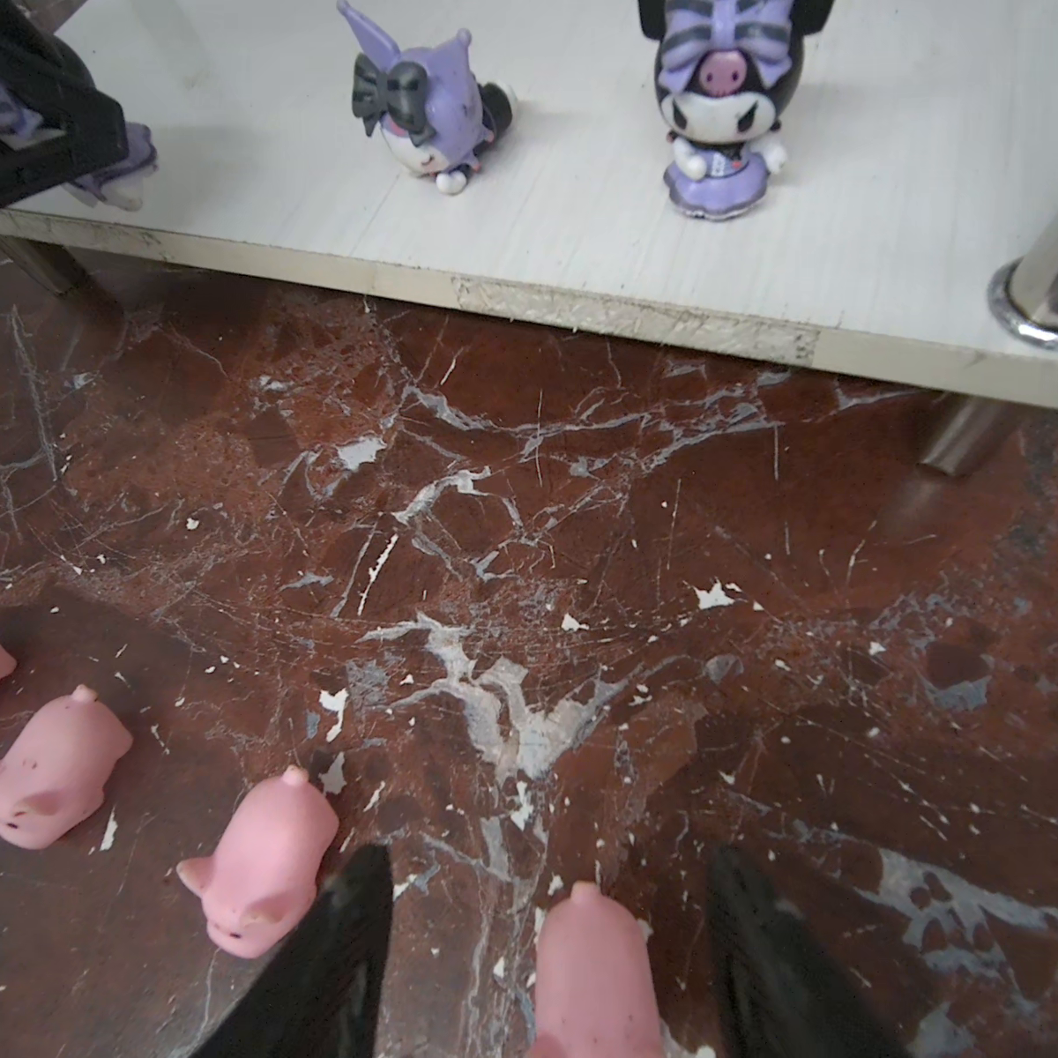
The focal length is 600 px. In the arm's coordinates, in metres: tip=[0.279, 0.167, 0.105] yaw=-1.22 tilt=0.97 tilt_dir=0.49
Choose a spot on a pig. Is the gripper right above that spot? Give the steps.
Pig: at (592, 971)
Where the gripper would land: (594, 873)
Gap right in the picture ≈ 0.001 m
Gap up in the picture ≈ -0.021 m
Picture right, in the arm's axes = (cos(yaw), sin(yaw)) = (cos(-1.22), sin(-1.22)) = (0.344, -0.939)
Picture up, in the arm's axes = (-sin(yaw), cos(yaw)) = (0.939, 0.344)
Move = gap right × picture right + gap up × picture up = 0.001 × (0.344, -0.939) + (-0.021) × (0.939, 0.344) = (-0.019, -0.008) m
Target = tip + move = (0.279, 0.167) + (-0.019, -0.008) = (0.260, 0.159) m
Distance to move = √((-0.019)² + (-0.008)²) = 0.021 m
Lined up (within 0.02 m)? 0.021 ≥ 0.02, so no
